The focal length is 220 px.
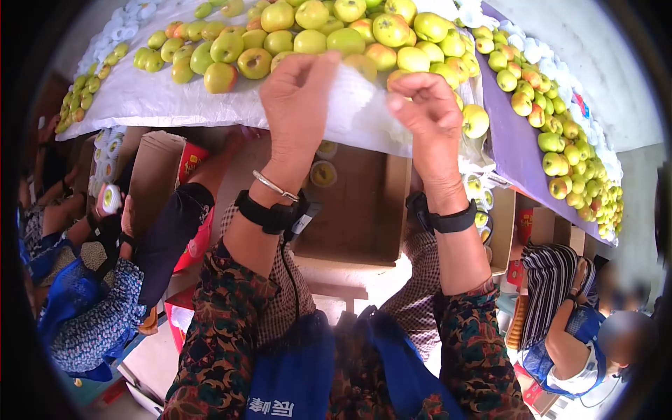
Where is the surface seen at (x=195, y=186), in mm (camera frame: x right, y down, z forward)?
(-424, -81, 499)

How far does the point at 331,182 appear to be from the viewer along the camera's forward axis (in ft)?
2.286

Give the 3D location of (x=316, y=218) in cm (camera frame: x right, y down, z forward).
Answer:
(-10.0, 1.2, 75.1)

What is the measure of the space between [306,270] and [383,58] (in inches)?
26.94

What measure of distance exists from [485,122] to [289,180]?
1.281 feet

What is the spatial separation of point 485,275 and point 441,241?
0.281 feet

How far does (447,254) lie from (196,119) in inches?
19.49

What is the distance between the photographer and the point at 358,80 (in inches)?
7.67

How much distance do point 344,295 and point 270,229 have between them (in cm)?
59.7

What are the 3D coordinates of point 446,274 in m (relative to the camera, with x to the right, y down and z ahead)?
(0.150, 0.088, 0.283)

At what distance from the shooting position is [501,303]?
0.760 meters

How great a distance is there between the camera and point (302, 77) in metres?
0.192

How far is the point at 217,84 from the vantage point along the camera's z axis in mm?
277

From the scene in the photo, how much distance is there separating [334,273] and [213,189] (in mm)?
495

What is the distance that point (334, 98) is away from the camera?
20.2 centimetres

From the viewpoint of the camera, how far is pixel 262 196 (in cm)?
20.9

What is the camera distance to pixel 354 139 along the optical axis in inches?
13.40

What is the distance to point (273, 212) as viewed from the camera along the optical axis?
22.2cm
